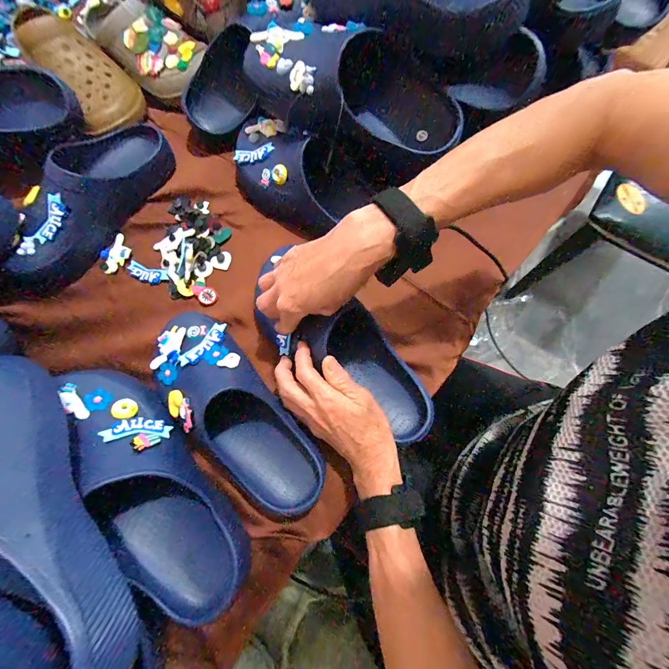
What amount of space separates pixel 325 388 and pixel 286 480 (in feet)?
0.379

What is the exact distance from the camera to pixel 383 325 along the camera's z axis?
0.429 metres

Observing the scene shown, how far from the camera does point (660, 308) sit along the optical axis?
96.1 centimetres

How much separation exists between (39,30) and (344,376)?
0.664m

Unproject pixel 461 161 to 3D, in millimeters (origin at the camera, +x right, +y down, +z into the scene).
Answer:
(101, -137, 258)

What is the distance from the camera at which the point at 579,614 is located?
0.166m

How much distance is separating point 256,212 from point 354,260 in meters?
0.282

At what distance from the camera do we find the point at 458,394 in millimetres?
499

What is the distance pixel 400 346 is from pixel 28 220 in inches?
20.41

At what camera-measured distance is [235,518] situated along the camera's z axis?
0.359 meters

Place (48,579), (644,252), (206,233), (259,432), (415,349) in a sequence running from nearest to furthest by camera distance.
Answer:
(48,579)
(259,432)
(415,349)
(206,233)
(644,252)

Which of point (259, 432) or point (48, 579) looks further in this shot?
point (259, 432)

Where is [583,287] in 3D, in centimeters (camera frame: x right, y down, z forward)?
(77.2, -14.5, 101.2)

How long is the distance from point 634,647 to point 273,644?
79.7 cm

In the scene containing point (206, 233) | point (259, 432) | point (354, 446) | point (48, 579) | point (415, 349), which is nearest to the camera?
point (48, 579)

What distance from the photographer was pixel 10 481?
0.245 meters

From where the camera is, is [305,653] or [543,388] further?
[305,653]

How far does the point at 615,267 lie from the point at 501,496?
3.306 ft

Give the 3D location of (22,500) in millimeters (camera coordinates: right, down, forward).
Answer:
(-229, 122, 239)

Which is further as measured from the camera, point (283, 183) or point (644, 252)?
point (644, 252)

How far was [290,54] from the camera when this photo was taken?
0.377 meters

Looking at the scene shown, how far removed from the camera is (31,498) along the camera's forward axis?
0.798 feet

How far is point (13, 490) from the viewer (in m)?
0.241
